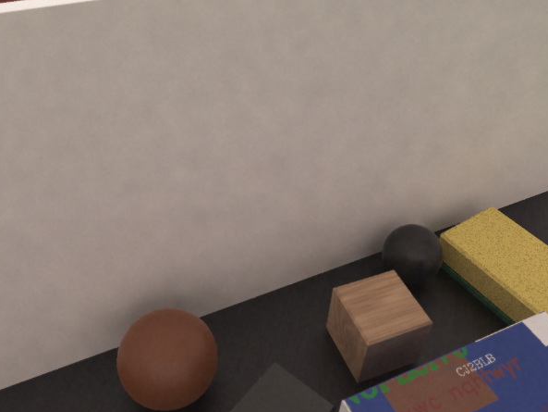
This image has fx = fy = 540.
how far apart the sponge at (506, 268) and the ball at (166, 359)
(in inches) A rough figure will do. Digits only.
9
From the camera, how far is the block at (377, 325) in inches? A rough figure will do. Digits only.
12
Given 30 inches, is the sponge at (506, 268) nearer the camera than that?
Yep
Quick sanity check: the ball at (166, 359) more than 30 inches out from the camera?
Nope
